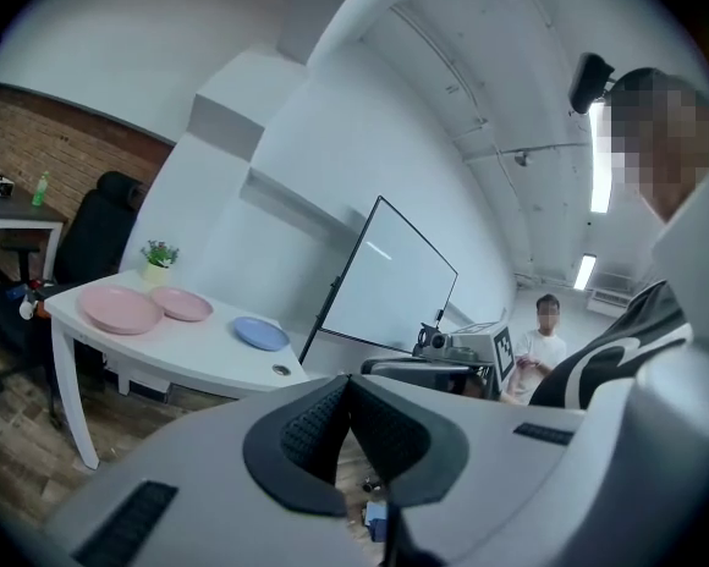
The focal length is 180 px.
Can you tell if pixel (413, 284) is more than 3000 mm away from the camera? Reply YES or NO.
NO
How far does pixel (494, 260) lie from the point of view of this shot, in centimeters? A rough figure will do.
260 cm
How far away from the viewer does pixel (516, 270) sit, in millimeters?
3422 mm
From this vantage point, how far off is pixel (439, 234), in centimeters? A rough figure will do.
167 cm
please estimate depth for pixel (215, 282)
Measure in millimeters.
920 mm
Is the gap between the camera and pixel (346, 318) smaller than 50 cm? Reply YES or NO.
NO
